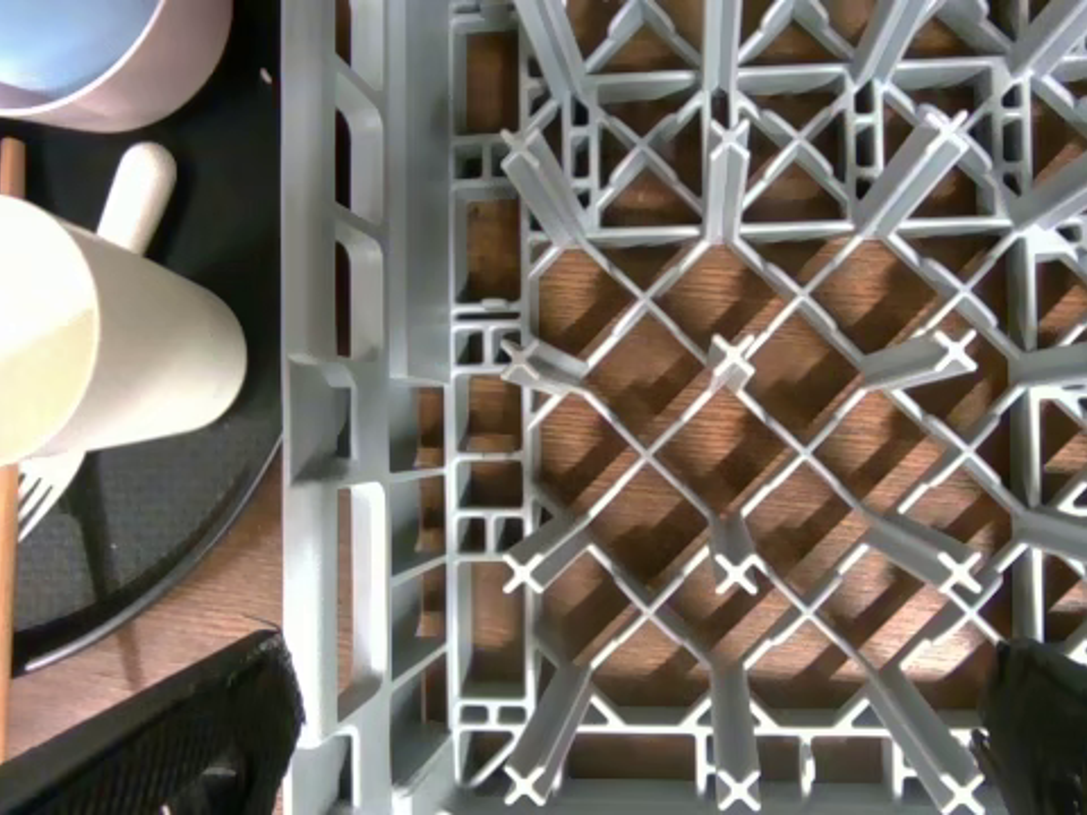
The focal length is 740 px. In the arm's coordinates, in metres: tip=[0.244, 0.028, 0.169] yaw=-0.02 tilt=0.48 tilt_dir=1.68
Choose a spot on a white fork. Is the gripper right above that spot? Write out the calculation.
White fork: pixel (141, 189)
Where the gripper would land: (677, 522)
Gap right in the picture ≈ -0.208 m
Gap up in the picture ≈ 0.127 m
Picture right, in the arm's axes = (cos(yaw), sin(yaw)) = (cos(-0.02), sin(-0.02)) = (1.000, -0.020)
Picture up, in the arm's axes = (-sin(yaw), cos(yaw)) = (0.020, 1.000)
Move = gap right × picture right + gap up × picture up = -0.208 × (1.000, -0.020) + 0.127 × (0.020, 1.000) = (-0.205, 0.131) m
Goal = tip + move = (0.244, 0.028) + (-0.205, 0.131) = (0.039, 0.159) m
Length of the move = √((-0.205)² + 0.131²) = 0.243 m
Lined up (within 0.02 m)? 0.243 ≥ 0.02, so no
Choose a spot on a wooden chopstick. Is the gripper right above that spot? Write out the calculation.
Wooden chopstick: pixel (10, 150)
Where the gripper would land: (677, 522)
Gap right in the picture ≈ -0.267 m
Gap up in the picture ≈ 0.146 m
Picture right, in the arm's axes = (cos(yaw), sin(yaw)) = (cos(-0.02), sin(-0.02)) = (1.000, -0.020)
Picture up, in the arm's axes = (-sin(yaw), cos(yaw)) = (0.020, 1.000)
Move = gap right × picture right + gap up × picture up = -0.267 × (1.000, -0.020) + 0.146 × (0.020, 1.000) = (-0.264, 0.151) m
Goal = tip + move = (0.244, 0.028) + (-0.264, 0.151) = (-0.020, 0.179) m
Length of the move = √((-0.264)² + 0.151²) = 0.304 m
Lined up (within 0.02 m)? 0.304 ≥ 0.02, so no
